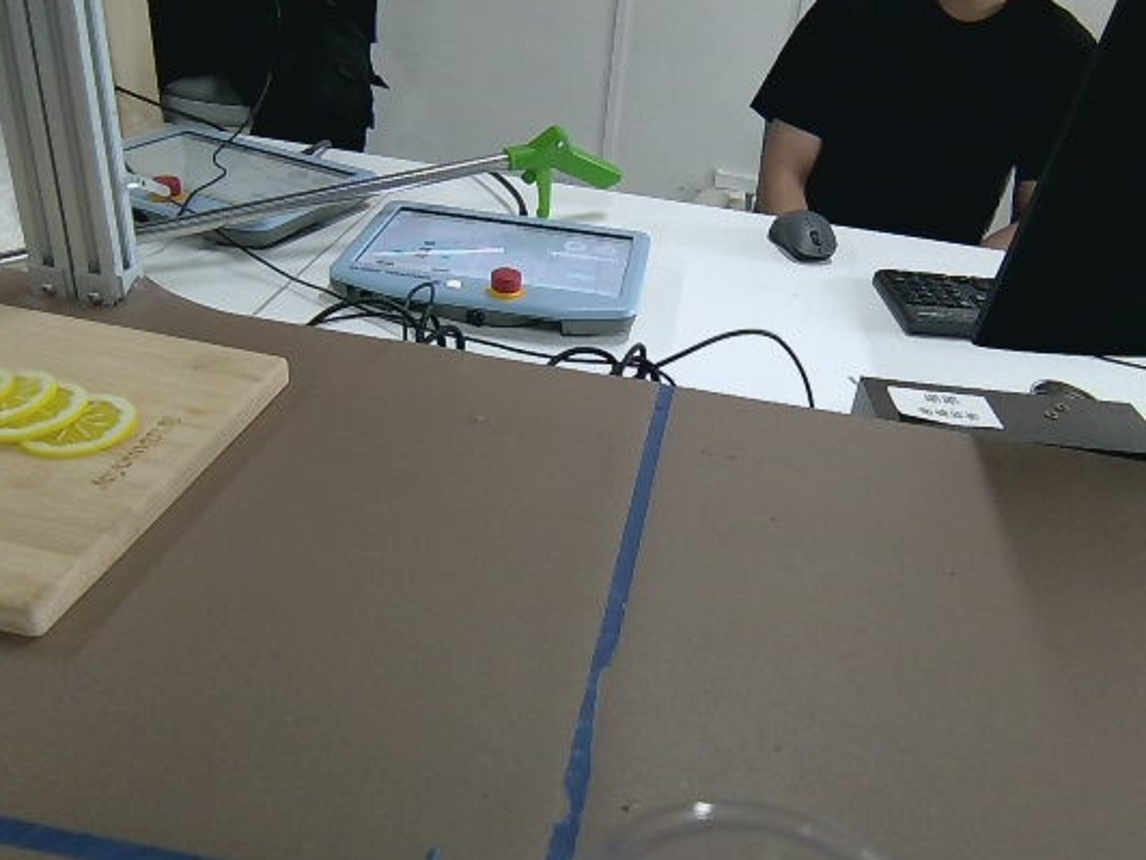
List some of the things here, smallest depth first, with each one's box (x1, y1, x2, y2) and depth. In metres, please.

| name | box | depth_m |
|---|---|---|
| yellow lemon slice | [19, 394, 138, 457] | 0.529 |
| black keyboard | [872, 269, 993, 338] | 1.077 |
| green grabber tool | [136, 125, 623, 239] | 1.126 |
| black computer mouse | [769, 209, 838, 263] | 1.197 |

